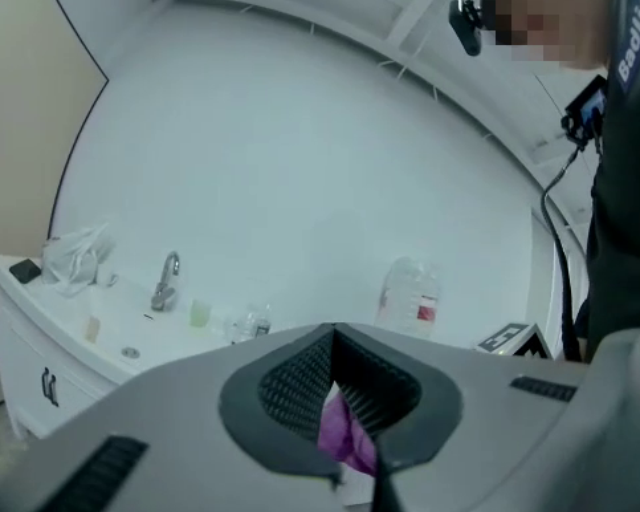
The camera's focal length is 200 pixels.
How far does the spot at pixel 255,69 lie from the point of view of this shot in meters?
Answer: approx. 0.94 m
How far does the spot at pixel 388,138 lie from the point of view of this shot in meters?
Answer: approx. 1.11 m
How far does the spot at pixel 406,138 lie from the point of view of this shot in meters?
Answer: approx. 1.15 m
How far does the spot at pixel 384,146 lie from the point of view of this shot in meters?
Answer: approx. 1.11 m
